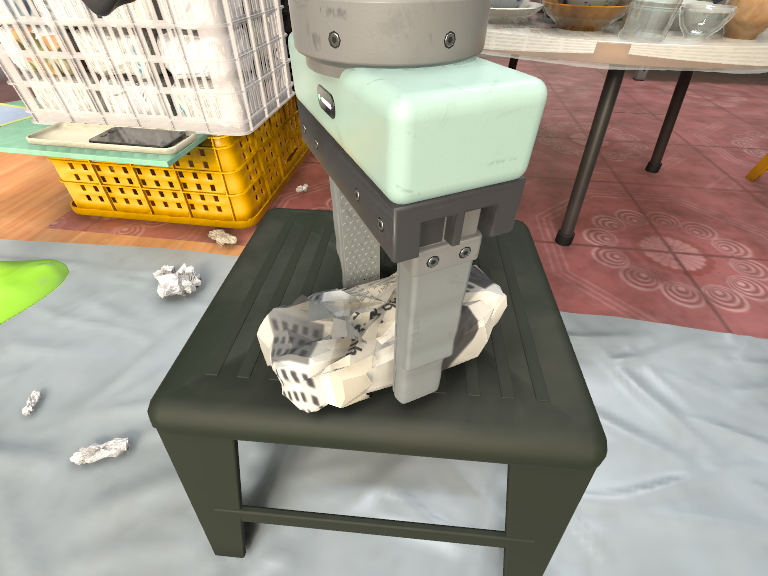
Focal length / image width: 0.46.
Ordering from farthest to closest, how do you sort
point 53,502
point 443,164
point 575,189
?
point 575,189 > point 53,502 > point 443,164

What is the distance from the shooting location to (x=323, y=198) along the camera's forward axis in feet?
2.879

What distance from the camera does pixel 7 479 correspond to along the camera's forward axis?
406mm

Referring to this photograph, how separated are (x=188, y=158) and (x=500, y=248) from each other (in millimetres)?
642

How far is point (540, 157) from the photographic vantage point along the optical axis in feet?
3.483

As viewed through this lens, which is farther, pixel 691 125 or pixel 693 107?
pixel 693 107

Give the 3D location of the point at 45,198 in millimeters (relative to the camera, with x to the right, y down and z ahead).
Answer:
(-803, -212, 869)

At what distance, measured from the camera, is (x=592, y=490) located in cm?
39.9

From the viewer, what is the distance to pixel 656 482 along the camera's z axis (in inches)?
16.00

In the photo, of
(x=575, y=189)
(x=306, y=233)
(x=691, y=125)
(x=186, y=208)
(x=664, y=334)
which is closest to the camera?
(x=306, y=233)

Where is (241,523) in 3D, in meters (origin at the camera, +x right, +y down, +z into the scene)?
(-0.118, 0.195, 0.303)

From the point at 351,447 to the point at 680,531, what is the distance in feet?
1.283

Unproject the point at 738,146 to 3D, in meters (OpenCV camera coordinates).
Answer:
(1.094, -0.437, 1.132)

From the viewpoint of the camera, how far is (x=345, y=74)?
0.108 metres

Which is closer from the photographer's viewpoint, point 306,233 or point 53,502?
point 306,233

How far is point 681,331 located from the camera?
57.1 centimetres

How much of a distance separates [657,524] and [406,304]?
16.84 inches

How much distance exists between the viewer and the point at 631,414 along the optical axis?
1.536 feet

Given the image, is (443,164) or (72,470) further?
(72,470)

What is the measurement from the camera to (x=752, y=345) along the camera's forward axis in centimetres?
55.0

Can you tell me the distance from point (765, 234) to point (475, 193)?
1.029 m

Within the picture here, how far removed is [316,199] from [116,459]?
62.6cm

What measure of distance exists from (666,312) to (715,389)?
0.149m
